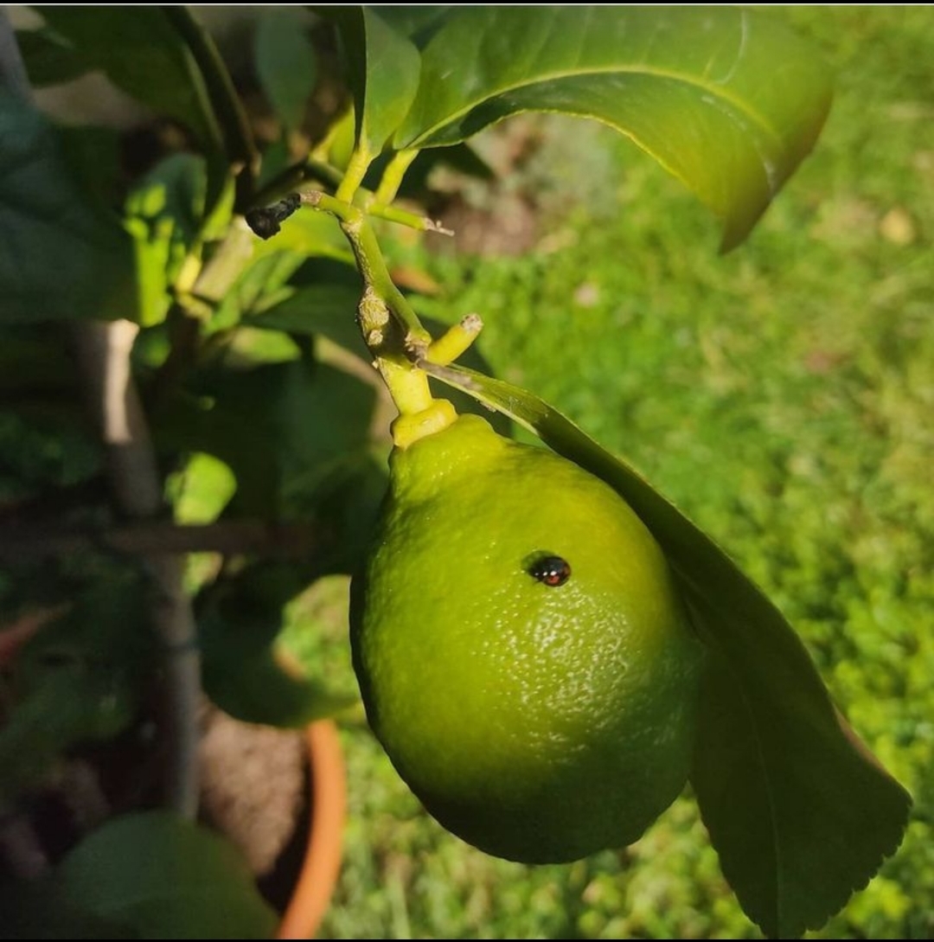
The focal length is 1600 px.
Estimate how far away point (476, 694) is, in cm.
24.1
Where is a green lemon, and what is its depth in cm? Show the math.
Location: (523, 649)
Opposite edges: (444, 431), (595, 849)
Size in pixels = sqrt((595 - 444)**2 + (849 - 431)**2) = 444 px
Physical size ~ 6.8 cm
Depth = focal length * physical size / size in pixels = 1600 * 6.8 / 444 = 24.5 cm
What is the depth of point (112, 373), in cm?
34.9
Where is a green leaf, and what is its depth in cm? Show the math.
Location: (750, 716)
Opposite edges: (457, 368), (853, 890)
Size in pixels = sqrt((853 - 457)**2 + (890 - 368)**2) = 655 px
Physical size ~ 10.6 cm
Depth = focal length * physical size / size in pixels = 1600 * 10.6 / 655 = 25.9 cm
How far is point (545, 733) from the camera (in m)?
0.242
